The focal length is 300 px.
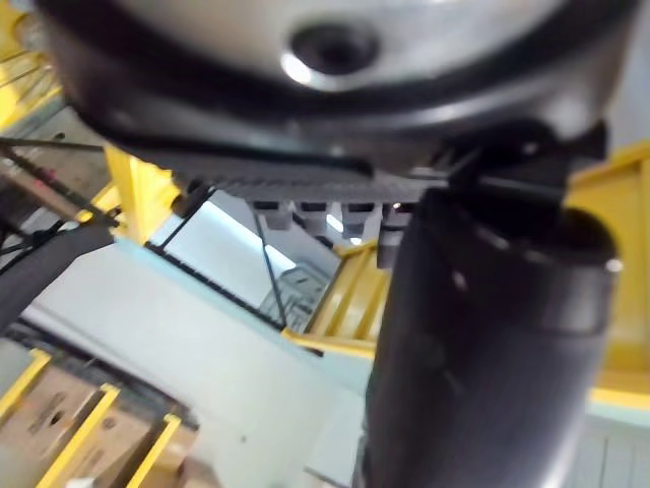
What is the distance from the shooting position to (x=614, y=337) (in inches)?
8.81

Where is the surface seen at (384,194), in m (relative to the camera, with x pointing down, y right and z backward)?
(-0.016, 0.011, -0.072)

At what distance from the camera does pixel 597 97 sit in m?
0.044

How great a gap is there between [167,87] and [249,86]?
0.50 inches

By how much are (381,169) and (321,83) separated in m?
0.018

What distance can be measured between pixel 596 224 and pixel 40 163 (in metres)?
1.533

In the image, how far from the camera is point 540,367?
0.047m

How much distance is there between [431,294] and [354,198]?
35 millimetres

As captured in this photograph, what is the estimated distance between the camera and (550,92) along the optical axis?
0.044 meters

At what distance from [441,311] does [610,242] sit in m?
0.028

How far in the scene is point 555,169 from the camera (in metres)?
0.049

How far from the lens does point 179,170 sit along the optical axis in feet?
0.198

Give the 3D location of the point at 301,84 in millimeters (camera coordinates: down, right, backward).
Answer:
(-28, -6, -48)

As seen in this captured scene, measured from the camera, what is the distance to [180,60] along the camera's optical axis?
46mm

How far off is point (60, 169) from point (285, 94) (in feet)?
4.935

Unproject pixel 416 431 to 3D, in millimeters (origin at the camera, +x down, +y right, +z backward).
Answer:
(33, 15, -60)

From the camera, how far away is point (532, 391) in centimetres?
4.8

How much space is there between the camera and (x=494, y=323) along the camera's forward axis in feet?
0.156
